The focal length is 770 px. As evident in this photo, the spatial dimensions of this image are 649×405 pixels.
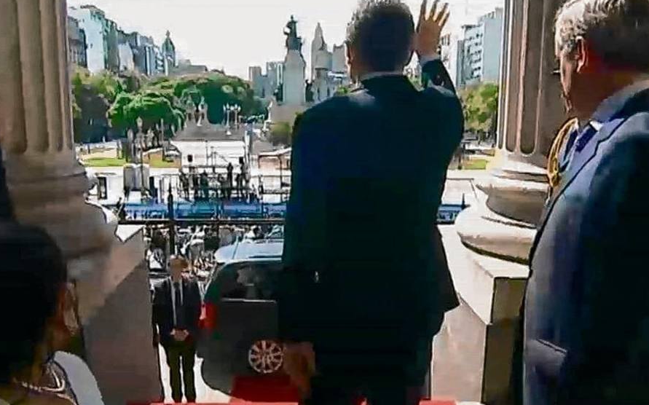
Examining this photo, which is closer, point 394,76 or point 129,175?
point 394,76

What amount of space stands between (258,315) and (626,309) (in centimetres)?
651

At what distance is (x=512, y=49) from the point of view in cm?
491

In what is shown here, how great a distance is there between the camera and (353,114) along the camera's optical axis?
2484mm

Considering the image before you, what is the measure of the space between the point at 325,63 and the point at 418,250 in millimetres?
29082

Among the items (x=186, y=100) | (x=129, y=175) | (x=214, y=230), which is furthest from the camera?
(x=186, y=100)

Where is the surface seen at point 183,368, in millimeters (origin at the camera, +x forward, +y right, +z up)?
(7295, -1356, -1592)

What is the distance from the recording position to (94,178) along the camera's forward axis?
5.00m

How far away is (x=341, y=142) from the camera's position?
8.11ft

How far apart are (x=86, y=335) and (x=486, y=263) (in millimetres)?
2332

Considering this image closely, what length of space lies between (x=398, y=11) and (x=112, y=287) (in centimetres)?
268

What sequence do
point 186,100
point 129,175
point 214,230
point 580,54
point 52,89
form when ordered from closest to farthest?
point 580,54, point 52,89, point 214,230, point 129,175, point 186,100

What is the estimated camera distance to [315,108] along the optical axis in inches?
97.8

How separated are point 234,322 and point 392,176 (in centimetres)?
604

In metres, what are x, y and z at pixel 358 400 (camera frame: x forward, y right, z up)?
(2.78, 0.12, -0.71)

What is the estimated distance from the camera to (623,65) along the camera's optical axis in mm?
2034

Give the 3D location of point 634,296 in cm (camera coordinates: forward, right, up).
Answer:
(192, 75, -23)

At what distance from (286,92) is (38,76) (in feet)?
120

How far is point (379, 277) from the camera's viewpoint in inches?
102

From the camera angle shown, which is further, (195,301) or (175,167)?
(175,167)

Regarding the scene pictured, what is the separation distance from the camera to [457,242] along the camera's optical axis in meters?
5.22

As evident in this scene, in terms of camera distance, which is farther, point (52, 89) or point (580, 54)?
point (52, 89)

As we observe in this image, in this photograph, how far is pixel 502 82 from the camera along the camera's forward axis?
5069 mm
